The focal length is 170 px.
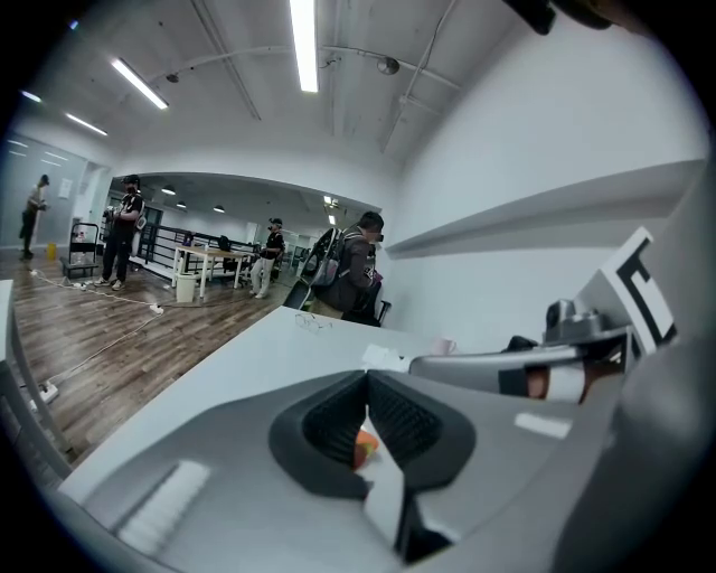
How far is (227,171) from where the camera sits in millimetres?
2069

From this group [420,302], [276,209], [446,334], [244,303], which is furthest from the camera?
[276,209]

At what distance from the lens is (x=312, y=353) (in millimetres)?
482

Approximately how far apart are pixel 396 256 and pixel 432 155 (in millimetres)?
1357

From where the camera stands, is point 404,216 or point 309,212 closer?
point 404,216

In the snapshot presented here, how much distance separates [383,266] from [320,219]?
9.459 ft

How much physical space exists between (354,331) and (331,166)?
2684mm

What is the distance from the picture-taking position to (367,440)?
0.22 m

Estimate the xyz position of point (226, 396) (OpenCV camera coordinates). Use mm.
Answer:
(-242, 200, 225)

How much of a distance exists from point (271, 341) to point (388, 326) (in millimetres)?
1677

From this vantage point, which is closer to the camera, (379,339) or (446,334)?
(379,339)

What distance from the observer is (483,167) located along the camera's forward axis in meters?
0.69

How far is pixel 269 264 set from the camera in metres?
2.91

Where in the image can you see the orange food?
[364, 449]

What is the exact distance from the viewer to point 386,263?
2.56 meters

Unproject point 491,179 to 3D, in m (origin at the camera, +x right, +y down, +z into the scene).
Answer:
(0.663, -0.541, 0.637)

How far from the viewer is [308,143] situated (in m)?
2.23

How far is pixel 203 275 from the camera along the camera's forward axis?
2.04 metres
